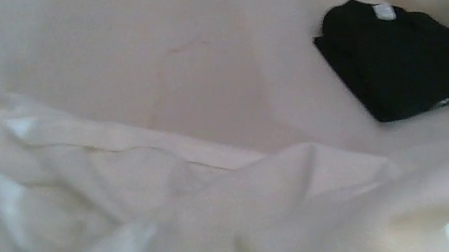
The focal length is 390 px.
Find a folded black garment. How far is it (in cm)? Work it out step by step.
Position in the image: (403, 58)
Edge pixels: (360, 2), (446, 104)
Apparent size = √((446 − 360)² + (104 − 2)²) = 133 px
True size ≈ 18.6 cm
Distance = focal length × true size ÷ apparent size = 390 × 18.6 ÷ 133 = 54.5 cm
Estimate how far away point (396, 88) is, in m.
0.474
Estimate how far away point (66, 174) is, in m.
0.274
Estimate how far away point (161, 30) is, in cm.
42.6
